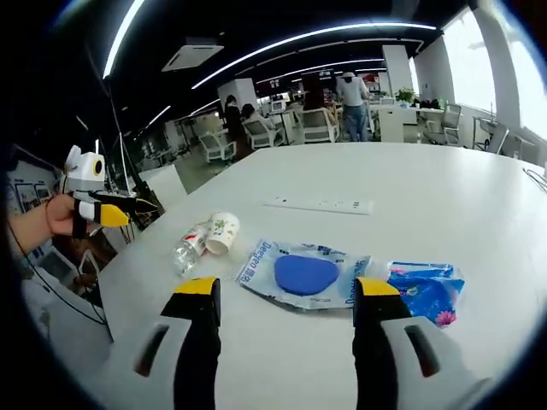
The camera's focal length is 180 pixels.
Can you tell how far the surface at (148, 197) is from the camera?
Somewhere near 67.8cm.

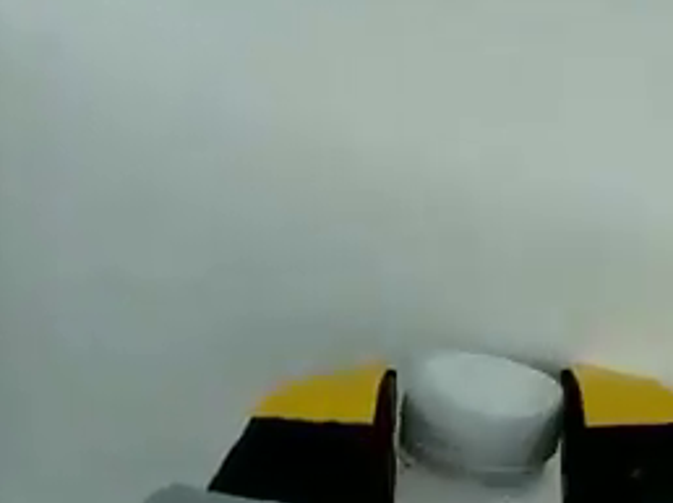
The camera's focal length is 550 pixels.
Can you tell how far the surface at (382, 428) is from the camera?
Somewhere near 9.5cm.

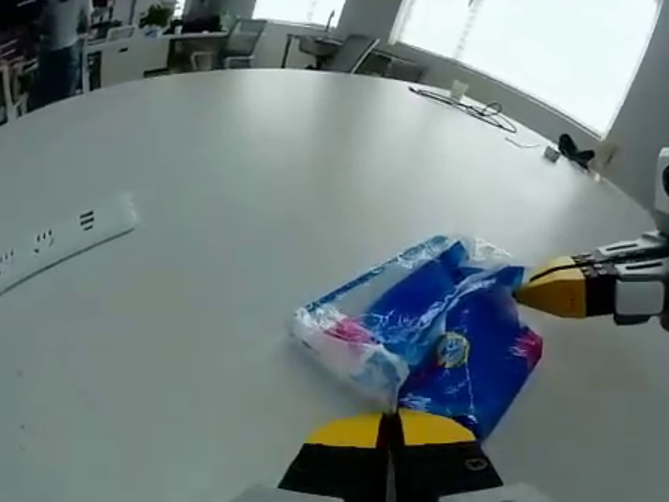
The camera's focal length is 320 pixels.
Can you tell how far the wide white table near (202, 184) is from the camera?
Somewhere near 25.3cm.

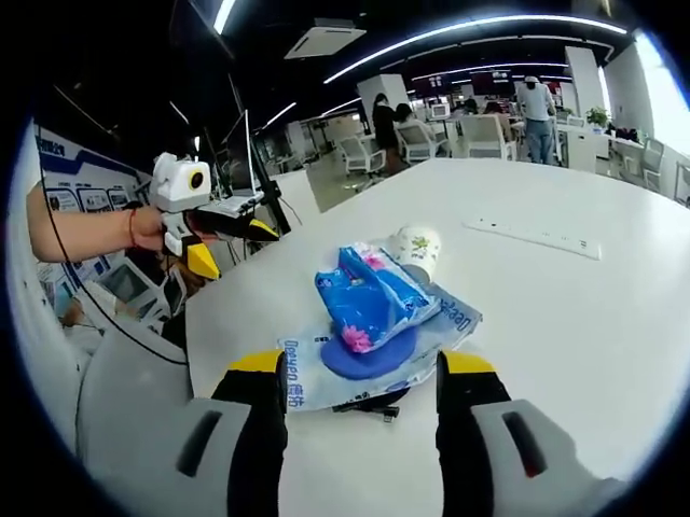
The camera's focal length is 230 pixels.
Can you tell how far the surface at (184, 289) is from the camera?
Somewhere near 132.8cm.

